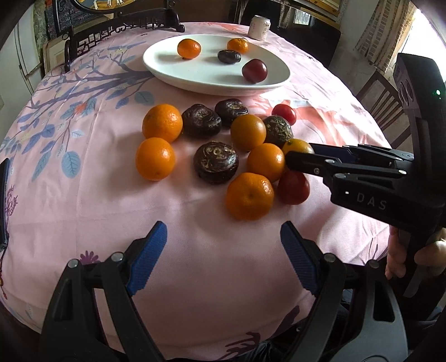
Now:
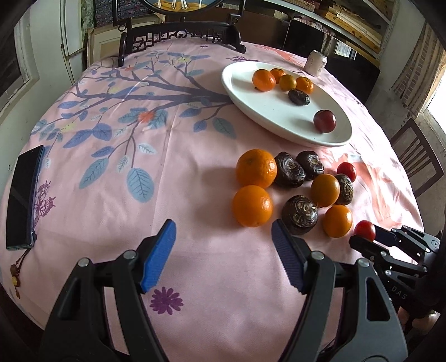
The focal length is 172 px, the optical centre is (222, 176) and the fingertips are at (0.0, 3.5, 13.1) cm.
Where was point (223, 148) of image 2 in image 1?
[141, 115]
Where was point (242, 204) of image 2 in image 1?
[140, 157]
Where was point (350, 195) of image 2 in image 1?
[286, 135]
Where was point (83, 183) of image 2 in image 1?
[34, 176]
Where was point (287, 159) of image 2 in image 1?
[199, 109]
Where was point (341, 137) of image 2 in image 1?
[275, 83]
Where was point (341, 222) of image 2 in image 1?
[268, 161]
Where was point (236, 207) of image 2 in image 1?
[137, 162]
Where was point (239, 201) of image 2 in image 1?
[137, 155]
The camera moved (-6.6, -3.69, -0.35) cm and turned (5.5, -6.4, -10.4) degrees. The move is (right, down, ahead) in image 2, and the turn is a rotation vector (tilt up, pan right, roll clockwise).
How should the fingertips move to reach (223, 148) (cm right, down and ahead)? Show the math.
Match in image 1: (141, 115)
Lens distortion: too large to triangulate
Depth by eye ≈ 20.0 cm
Right of the camera = (x - centre x) · depth / focal length = (223 - 222) · 20.0 / 172 = 0.1 cm
Down from the camera = (y - centre y) · depth / focal length = (148 - 176) · 20.0 / 172 = -3.3 cm
Offset = (right, down, depth) - fingertips = (0.1, -3.3, 20.0) - (0.0, 3.5, 13.1) = (0.1, -6.8, 6.9) cm
Would closing now pinch that exact spot? no
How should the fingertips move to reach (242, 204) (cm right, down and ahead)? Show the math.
Match in image 1: (140, 157)
Lens distortion: too large to triangulate
Depth by eye ≈ 13.9 cm
Right of the camera = (x - centre x) · depth / focal length = (242 - 222) · 13.9 / 172 = 1.6 cm
Down from the camera = (y - centre y) · depth / focal length = (204 - 176) · 13.9 / 172 = 2.3 cm
Offset = (right, down, depth) - fingertips = (1.6, 2.3, 13.9) - (0.0, 3.5, 13.1) = (1.6, -1.2, 0.8) cm
Would closing now pinch that exact spot? maybe
